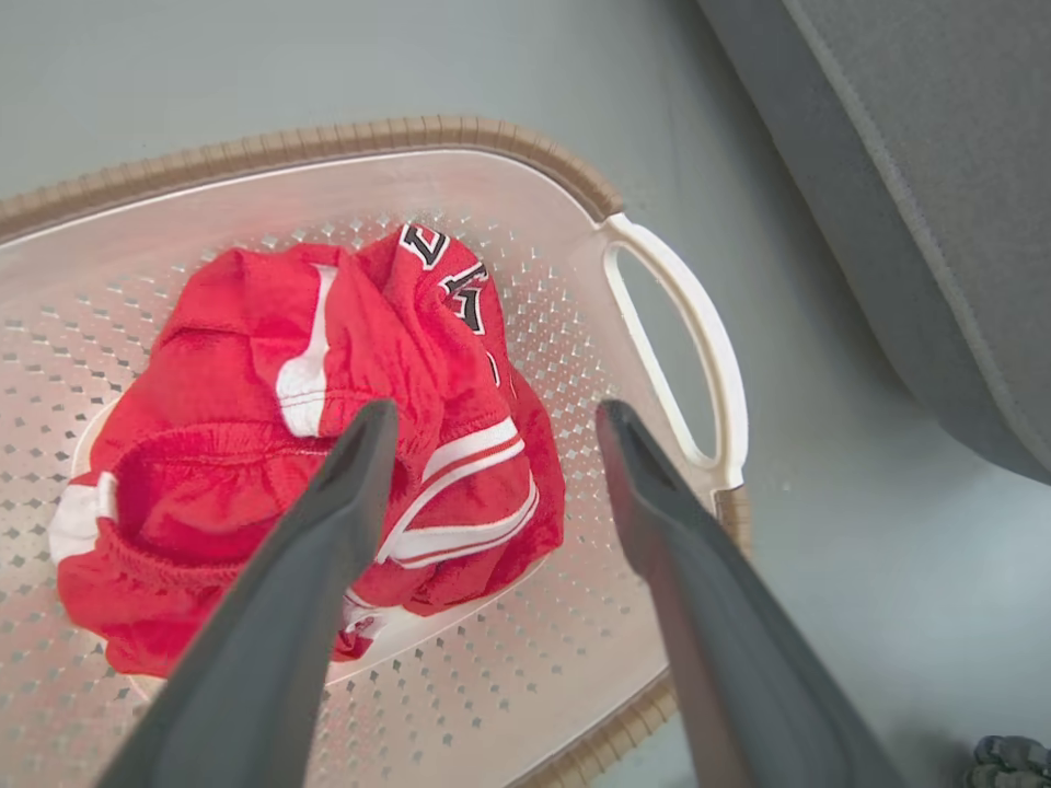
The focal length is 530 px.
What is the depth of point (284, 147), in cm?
18.6
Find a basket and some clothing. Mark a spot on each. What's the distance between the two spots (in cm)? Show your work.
Basket: pixel (254, 147), depth ~ 18.3 cm
Clothing: pixel (233, 327), depth ~ 21.4 cm
Gap across the image ~ 6.5 cm
Depth gap = 21.4 - 18.3 = 3.1 cm
Total distance = sqrt(gap across the image**2 + depth gap**2) = sqrt(6.5**2 + 3.1**2) = 7.2 cm
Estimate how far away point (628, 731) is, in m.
0.168
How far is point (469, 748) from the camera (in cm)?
18.9
